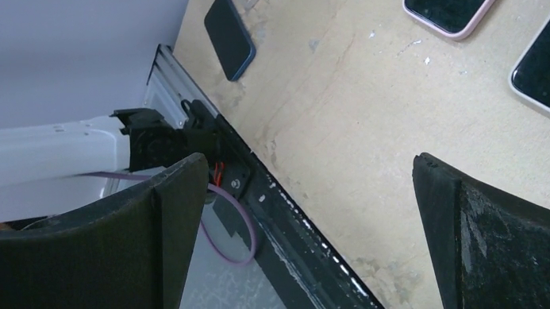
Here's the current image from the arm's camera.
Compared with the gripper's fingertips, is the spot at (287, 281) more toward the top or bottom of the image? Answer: bottom
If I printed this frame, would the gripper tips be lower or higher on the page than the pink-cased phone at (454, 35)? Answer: lower
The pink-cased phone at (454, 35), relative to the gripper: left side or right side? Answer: right
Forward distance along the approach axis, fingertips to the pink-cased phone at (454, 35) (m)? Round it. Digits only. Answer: 0.16
